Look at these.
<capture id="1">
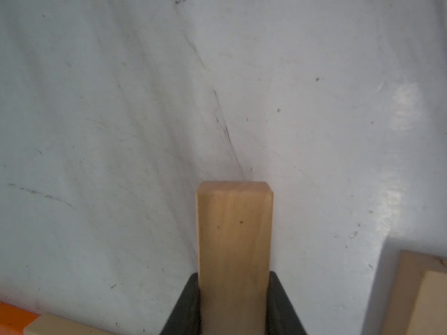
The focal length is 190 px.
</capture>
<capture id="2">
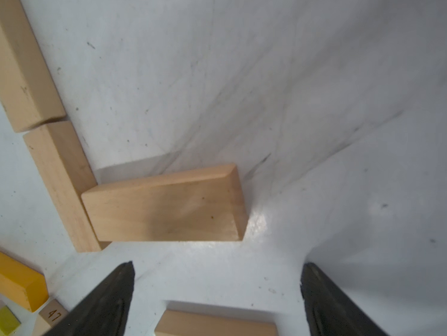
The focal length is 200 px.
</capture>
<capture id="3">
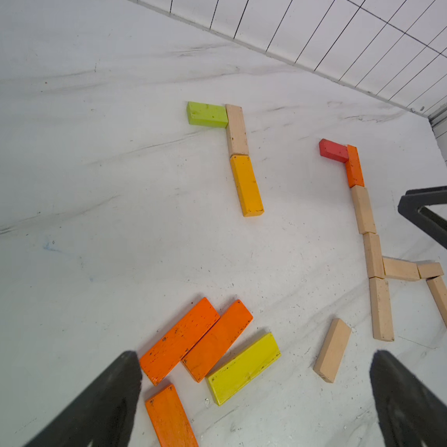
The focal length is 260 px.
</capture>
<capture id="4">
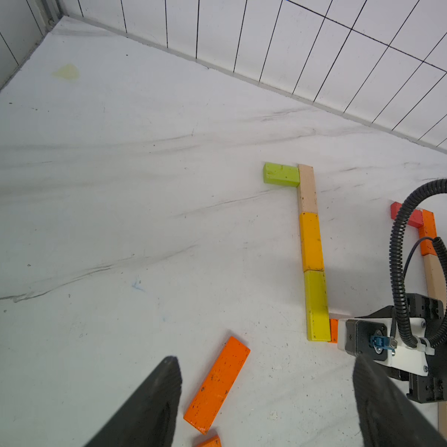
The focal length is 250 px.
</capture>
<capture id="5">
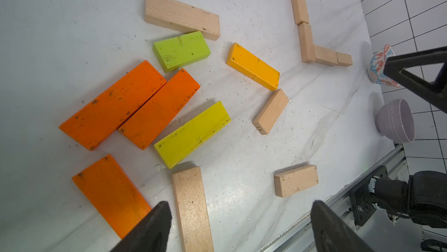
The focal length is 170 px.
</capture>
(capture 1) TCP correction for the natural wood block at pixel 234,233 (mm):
1 left; 34 up
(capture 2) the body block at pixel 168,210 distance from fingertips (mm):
37
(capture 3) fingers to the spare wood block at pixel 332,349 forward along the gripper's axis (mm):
177
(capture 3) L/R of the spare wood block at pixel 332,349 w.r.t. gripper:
right
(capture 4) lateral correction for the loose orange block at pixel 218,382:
left
